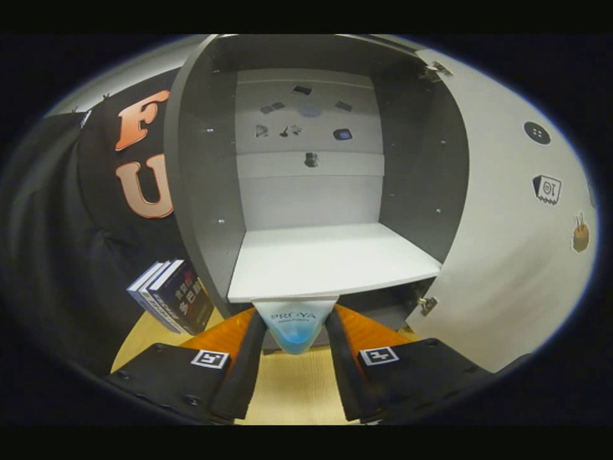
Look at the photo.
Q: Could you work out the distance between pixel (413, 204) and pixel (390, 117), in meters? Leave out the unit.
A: 0.240
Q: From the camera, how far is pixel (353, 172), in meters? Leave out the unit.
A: 0.492
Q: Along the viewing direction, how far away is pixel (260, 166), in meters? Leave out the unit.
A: 0.449
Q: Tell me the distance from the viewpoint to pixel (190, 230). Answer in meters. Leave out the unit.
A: 0.168
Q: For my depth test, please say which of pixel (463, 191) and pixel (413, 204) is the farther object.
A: pixel (413, 204)
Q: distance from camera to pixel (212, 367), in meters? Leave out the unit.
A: 0.057
